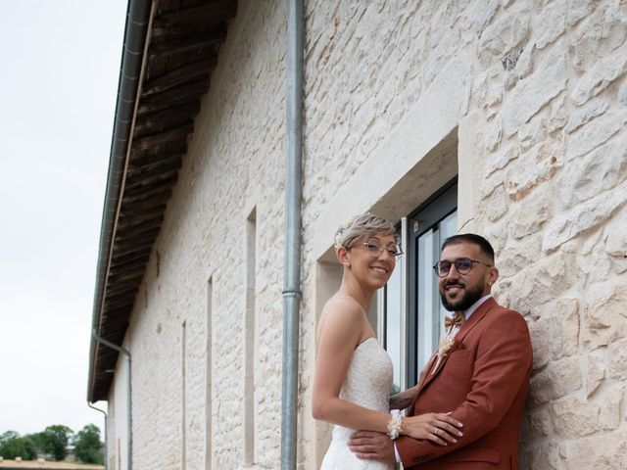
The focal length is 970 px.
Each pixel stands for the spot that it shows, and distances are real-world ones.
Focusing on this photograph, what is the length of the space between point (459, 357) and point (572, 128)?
78 cm

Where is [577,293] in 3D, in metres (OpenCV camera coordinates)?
(0.79, 0.17, 2.89)

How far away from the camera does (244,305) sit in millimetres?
7609

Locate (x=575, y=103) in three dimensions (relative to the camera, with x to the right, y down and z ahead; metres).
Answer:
(0.80, -0.40, 2.95)

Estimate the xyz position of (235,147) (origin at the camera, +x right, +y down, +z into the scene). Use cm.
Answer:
(-66, -74, 823)

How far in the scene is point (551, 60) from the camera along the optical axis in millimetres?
3119

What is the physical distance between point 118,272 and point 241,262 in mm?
8177

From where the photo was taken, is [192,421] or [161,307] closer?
[192,421]

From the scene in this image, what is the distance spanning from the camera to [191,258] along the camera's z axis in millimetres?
10898

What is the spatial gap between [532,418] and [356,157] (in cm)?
231

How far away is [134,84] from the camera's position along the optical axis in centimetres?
800

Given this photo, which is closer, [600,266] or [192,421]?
[600,266]

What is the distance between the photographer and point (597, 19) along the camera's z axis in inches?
112

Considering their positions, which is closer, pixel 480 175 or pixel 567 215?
pixel 567 215

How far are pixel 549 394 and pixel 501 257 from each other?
584 millimetres

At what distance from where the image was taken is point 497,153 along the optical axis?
11.3 feet

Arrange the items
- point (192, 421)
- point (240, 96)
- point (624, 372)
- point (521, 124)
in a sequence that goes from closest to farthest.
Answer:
point (624, 372) → point (521, 124) → point (240, 96) → point (192, 421)

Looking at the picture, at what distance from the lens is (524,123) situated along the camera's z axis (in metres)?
3.26

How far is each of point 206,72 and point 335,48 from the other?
12.7 feet

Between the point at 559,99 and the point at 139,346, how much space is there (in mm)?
15454

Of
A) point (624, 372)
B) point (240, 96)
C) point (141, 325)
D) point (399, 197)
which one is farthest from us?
point (141, 325)

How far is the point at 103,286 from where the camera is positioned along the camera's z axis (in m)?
15.6

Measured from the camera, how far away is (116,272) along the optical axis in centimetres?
1568
